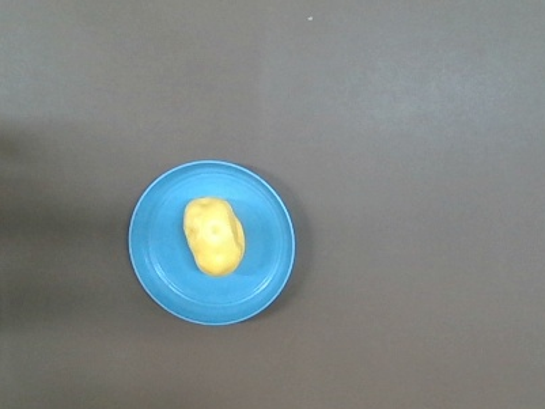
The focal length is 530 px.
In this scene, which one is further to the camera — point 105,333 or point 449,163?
point 105,333

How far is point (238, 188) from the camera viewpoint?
2.062ft

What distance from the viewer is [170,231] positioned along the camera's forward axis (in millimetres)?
645

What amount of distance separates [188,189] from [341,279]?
21.4 centimetres

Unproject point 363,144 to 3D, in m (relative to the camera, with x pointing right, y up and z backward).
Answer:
(0.107, 0.070, -0.618)

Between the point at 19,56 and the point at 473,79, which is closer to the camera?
the point at 473,79

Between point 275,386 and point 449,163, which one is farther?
point 275,386

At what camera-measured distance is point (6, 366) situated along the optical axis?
0.696 metres

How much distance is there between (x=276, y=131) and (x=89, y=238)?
26.8cm

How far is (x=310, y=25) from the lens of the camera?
24.04 inches

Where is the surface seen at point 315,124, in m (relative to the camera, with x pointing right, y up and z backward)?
(0.051, 0.093, -0.621)

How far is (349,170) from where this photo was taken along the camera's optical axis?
62.3 centimetres

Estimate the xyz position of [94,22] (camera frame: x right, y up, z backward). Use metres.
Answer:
(-0.205, 0.210, -0.636)

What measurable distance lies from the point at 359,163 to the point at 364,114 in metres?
0.057

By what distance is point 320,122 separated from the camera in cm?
62.1

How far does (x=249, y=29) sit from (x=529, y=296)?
0.461 m

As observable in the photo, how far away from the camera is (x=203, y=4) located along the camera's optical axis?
2.037 feet

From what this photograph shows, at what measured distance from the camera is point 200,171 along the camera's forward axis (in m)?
0.630

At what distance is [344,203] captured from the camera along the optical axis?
62.7 centimetres

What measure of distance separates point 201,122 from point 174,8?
131mm

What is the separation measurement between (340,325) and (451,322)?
0.138 meters
